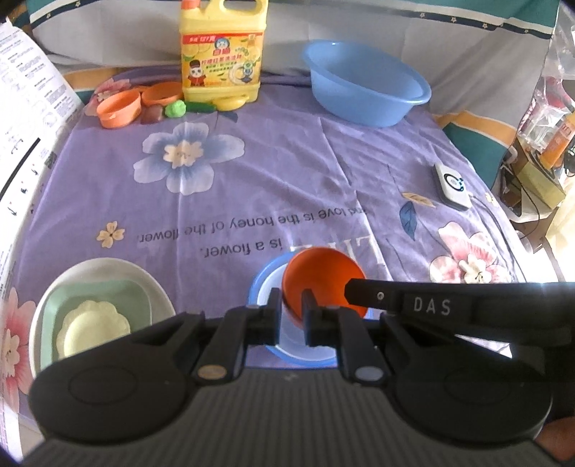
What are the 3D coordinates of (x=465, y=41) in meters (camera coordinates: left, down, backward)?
(-0.460, -0.490, -0.444)

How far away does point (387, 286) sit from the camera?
0.407ft

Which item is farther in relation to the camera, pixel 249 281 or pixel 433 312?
pixel 249 281

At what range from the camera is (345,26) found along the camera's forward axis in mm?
479

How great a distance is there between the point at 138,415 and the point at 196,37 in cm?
48.8

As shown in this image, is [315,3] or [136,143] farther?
[315,3]

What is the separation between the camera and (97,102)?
429 millimetres

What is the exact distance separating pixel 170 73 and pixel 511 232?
0.769 metres

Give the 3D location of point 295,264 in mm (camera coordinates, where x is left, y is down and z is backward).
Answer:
(-4, 24, -184)

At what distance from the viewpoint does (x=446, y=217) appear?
353mm

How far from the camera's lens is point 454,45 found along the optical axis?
464mm

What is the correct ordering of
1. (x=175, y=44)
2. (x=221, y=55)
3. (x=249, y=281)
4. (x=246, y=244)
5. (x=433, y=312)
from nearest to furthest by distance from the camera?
(x=433, y=312), (x=249, y=281), (x=246, y=244), (x=221, y=55), (x=175, y=44)

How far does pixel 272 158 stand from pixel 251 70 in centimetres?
19.5

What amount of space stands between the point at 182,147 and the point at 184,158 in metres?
0.027

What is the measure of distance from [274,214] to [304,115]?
247 mm

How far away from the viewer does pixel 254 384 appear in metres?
0.057

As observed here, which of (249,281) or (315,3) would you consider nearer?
(249,281)

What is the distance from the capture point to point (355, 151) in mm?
423

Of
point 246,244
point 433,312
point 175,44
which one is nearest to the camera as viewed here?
point 433,312

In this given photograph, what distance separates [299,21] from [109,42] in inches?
17.14

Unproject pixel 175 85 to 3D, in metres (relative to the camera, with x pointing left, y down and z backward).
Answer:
(0.237, -0.302, -0.461)

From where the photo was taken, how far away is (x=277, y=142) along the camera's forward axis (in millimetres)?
408

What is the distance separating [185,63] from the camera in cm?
38.0
